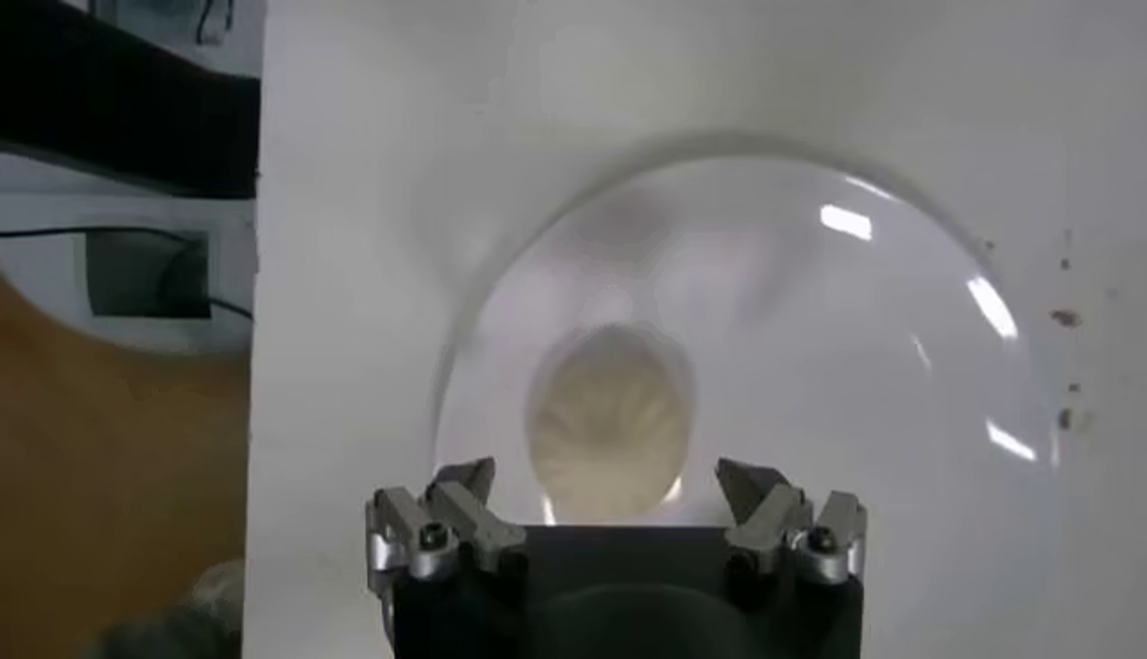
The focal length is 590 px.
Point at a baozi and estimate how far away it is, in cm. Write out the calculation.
Position in the image: (613, 419)
Edges: (526, 421), (692, 421)
Size in pixels = 692 - 526 = 166 px
Actual size ~ 8.6 cm
Distance from the camera = focal length * actual size / size in pixels = 590 * 8.6 / 166 = 30.6 cm
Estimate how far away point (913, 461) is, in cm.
30.9
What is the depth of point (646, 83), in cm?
31.2
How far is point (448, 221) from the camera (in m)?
0.307
